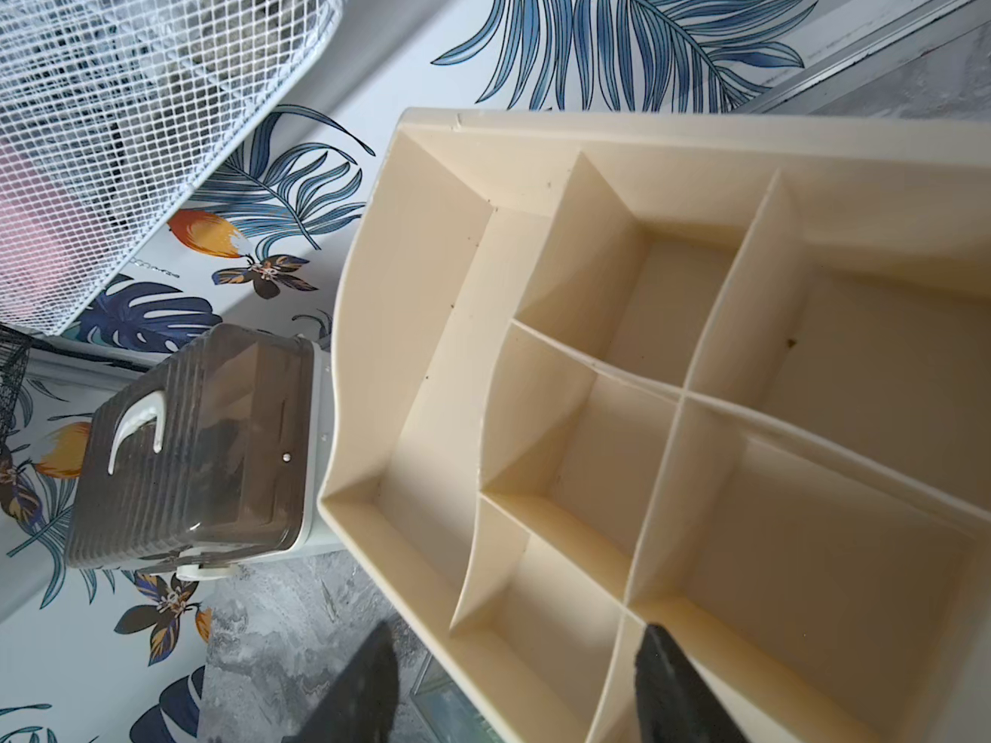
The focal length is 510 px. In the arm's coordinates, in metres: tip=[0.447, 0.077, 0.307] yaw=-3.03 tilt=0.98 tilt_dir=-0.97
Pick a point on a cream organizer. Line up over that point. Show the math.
Cream organizer: pixel (665, 275)
Where the gripper would land: (657, 629)
Error right in the image ≈ 0.015 m
Error up in the image ≈ 0.099 m
Image right, in the arm's axes = (cos(yaw), sin(yaw)) = (cos(-3.03), sin(-3.03)) = (-0.994, -0.111)
Image up, in the arm's axes = (-sin(yaw), cos(yaw)) = (0.111, -0.994)
Move = error right × image right + error up × image up = 0.015 × (-0.994, -0.111) + 0.099 × (0.111, -0.994) = (-0.004, -0.100) m
New position = tip + move = (0.447, 0.077) + (-0.004, -0.100) = (0.443, -0.023) m
Distance to move = √((-0.004)² + (-0.100)²) = 0.100 m
Lined up before moving (within 0.02 m)? 0.100 ≥ 0.02, so no
